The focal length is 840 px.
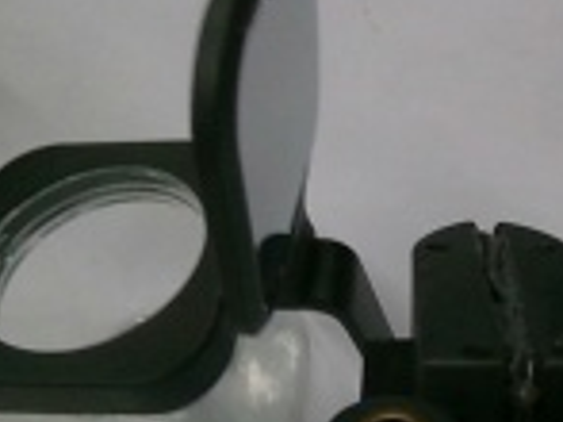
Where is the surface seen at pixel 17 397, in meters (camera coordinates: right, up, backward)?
(-0.056, -0.041, -0.191)

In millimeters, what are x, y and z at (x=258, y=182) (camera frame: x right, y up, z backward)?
(-3, 5, -139)

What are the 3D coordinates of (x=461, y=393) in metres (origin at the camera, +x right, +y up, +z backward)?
(0.017, -0.017, -0.077)

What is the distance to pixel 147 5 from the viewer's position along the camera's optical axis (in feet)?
1.387

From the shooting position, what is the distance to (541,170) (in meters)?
0.299

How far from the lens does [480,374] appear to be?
77 mm

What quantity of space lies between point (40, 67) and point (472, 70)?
20.0 cm

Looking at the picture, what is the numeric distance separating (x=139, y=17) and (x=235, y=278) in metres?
0.301

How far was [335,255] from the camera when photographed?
7.94 inches

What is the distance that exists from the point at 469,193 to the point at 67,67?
0.666 ft

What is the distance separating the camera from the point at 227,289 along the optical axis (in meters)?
0.143

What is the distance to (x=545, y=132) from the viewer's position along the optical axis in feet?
1.021

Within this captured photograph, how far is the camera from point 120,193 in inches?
9.06

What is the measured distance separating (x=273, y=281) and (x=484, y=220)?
0.154m

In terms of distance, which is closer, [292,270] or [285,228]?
[285,228]

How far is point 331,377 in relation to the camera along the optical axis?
0.263 meters

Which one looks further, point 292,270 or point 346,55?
point 346,55

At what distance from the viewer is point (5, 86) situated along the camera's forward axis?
40.2cm

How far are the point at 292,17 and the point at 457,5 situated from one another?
9.41 inches

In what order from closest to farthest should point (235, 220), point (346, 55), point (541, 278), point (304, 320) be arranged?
point (541, 278) < point (235, 220) < point (304, 320) < point (346, 55)

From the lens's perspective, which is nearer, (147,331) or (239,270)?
(239,270)

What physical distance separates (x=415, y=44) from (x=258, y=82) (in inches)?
9.62

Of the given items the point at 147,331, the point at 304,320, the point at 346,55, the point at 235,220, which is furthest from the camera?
the point at 346,55
